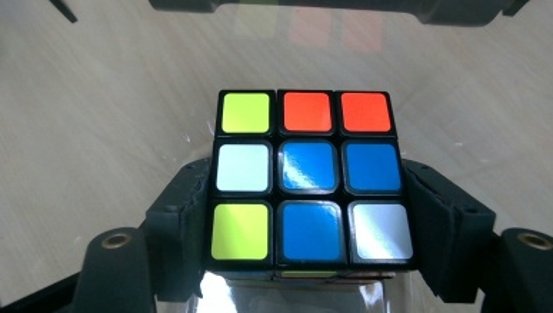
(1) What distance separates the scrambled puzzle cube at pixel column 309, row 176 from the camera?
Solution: It's about 9.0 centimetres away.
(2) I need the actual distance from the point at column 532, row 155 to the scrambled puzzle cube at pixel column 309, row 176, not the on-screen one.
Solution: Approximately 16.7 centimetres.
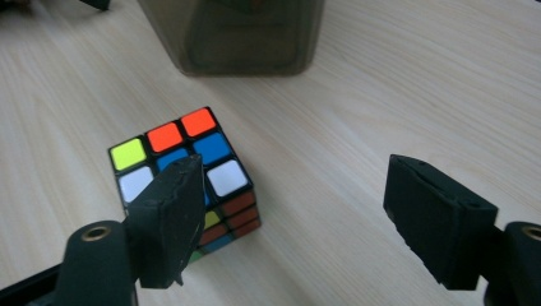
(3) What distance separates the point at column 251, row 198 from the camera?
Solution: It's about 13.1 centimetres away.
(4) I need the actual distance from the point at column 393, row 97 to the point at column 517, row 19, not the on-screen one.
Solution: Approximately 16.5 centimetres.
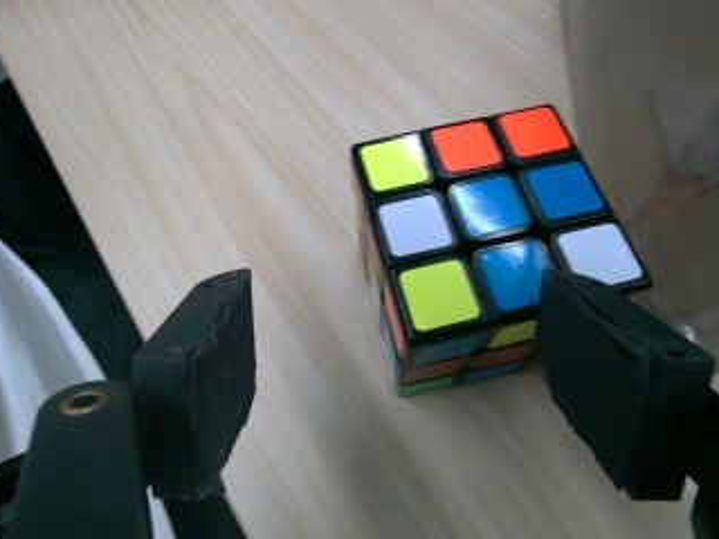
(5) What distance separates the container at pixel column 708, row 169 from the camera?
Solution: It's about 18.5 centimetres away.
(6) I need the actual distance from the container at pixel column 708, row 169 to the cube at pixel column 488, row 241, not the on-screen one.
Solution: Approximately 13.0 centimetres.
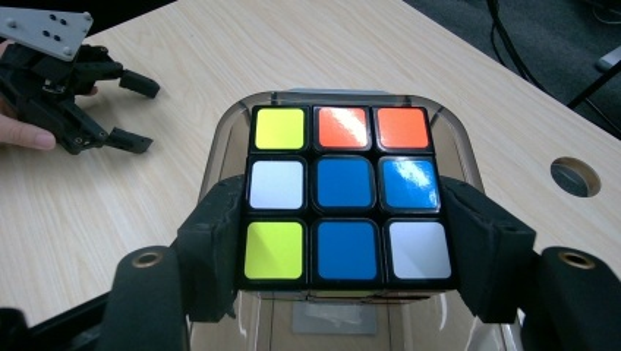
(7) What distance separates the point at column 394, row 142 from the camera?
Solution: It's about 9.7 centimetres away.
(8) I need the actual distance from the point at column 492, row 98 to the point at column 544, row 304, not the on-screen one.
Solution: Approximately 39.6 centimetres.
